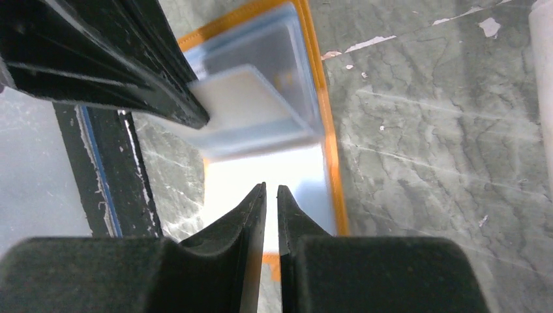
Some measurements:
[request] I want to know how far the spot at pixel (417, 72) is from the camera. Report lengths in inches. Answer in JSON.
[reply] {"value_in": 5.3}
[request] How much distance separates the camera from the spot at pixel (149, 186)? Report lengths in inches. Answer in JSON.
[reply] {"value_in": 10.1}
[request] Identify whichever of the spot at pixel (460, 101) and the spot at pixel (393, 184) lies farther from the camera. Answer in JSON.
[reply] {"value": "spot at pixel (393, 184)"}
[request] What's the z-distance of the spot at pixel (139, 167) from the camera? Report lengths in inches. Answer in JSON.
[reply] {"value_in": 10.1}
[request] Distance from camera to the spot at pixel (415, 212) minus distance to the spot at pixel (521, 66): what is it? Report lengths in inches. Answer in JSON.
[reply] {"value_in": 1.3}
